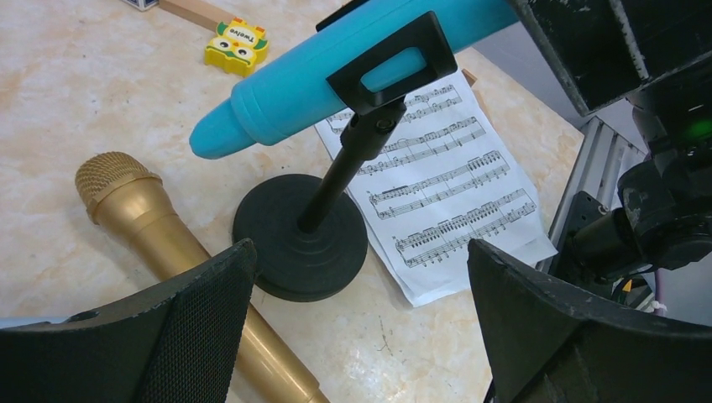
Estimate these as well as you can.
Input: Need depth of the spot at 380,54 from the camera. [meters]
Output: roughly 0.143 m
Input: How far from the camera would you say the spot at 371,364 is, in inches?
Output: roughly 10.8 in
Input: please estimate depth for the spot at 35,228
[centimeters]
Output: roughly 24.2 cm
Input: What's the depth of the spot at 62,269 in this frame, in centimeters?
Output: roughly 23.6 cm
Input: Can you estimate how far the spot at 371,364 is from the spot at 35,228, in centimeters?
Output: roughly 25.3 cm
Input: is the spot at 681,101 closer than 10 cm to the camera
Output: no
